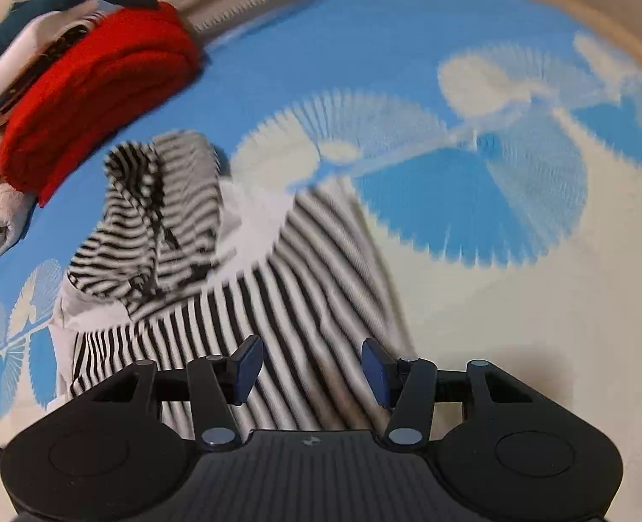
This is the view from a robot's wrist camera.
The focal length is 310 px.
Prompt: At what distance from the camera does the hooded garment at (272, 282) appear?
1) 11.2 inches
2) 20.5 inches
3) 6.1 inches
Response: 1

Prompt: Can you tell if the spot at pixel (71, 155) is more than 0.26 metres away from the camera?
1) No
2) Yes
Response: 2

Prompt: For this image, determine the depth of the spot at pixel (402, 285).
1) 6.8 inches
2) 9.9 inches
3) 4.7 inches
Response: 2

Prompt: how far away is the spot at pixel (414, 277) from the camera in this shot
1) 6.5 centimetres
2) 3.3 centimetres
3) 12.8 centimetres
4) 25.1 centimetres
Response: 4

